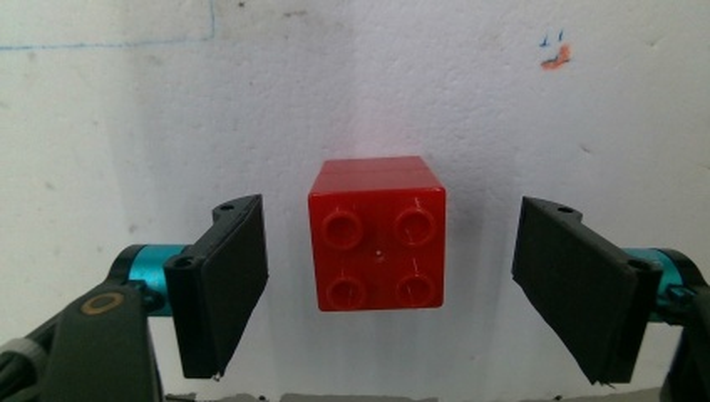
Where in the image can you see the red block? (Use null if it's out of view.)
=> (377, 233)
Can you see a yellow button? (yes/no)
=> no
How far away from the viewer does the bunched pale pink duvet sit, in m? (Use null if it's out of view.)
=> null
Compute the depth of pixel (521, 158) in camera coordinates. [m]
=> about 0.116m
